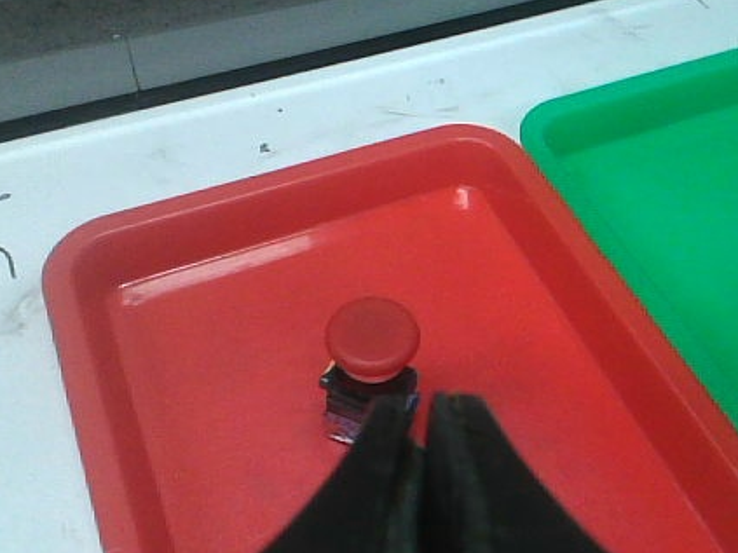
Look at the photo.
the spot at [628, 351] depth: 39.8 cm
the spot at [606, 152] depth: 52.0 cm
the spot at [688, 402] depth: 37.3 cm
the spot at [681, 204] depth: 49.2 cm
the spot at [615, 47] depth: 59.1 cm
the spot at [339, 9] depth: 54.7 cm
